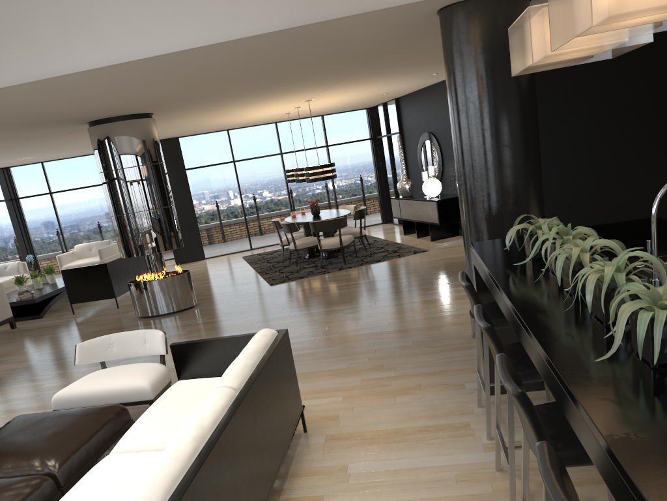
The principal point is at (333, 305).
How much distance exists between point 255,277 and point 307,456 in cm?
658

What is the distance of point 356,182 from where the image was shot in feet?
45.3

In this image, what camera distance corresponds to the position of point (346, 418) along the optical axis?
4.05m

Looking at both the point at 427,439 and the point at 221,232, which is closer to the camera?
the point at 427,439

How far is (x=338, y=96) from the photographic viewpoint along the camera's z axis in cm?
971

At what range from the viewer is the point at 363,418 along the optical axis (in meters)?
4.00

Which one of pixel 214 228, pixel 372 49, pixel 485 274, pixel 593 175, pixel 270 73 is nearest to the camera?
pixel 485 274

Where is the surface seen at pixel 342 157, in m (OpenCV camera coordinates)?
(0.21, -3.50, 13.59)

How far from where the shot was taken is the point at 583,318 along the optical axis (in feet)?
6.81

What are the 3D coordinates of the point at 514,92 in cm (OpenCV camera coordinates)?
(144, -169, 456)

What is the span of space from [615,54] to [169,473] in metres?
3.09

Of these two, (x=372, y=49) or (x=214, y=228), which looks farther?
(x=214, y=228)

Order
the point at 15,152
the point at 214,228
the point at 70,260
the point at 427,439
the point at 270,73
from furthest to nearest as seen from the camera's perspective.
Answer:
the point at 214,228
the point at 70,260
the point at 15,152
the point at 270,73
the point at 427,439

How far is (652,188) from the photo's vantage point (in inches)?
320

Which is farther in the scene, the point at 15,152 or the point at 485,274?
the point at 15,152

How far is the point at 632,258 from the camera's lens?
9.12 feet

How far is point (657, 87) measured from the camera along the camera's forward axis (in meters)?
7.79

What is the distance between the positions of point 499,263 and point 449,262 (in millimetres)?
5448

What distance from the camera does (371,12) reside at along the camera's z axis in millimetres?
4200

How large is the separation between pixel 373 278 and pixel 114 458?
5.83 metres

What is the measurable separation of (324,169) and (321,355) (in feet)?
16.6

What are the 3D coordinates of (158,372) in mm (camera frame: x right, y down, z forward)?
(-1333, 511, 4382)

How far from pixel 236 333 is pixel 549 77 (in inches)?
216
